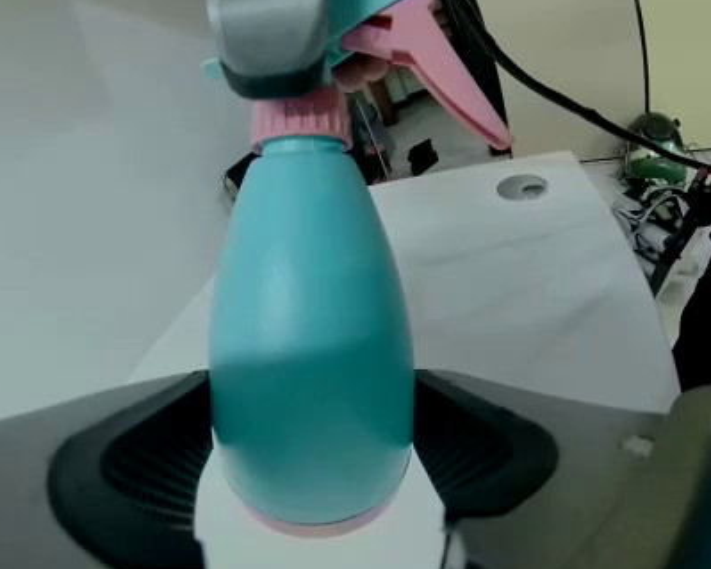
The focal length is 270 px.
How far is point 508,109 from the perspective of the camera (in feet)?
4.13

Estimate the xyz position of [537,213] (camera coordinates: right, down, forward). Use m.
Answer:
(0.212, -0.075, 0.282)

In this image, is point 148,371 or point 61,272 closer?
point 148,371

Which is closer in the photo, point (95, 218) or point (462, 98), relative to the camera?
point (462, 98)

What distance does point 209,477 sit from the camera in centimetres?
19.7

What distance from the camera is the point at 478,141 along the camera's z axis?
2.05 metres

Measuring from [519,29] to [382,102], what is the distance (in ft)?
7.93

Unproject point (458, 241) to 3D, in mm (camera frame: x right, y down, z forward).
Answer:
(118, -46, 300)

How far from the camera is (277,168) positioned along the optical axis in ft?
0.23

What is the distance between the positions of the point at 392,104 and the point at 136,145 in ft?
11.19

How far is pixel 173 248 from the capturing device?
96.9 centimetres

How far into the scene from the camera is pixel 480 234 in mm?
295

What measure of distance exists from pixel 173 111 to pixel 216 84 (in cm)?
34.8

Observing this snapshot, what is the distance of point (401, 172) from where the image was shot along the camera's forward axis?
216.4cm

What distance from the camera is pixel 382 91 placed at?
294.5 centimetres

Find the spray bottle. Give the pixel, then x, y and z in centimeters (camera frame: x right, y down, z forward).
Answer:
(310, 327), at (-0.9, 0.9, 5.8)

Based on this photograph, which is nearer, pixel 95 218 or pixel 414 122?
pixel 95 218

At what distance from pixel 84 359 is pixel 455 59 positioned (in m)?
1.20
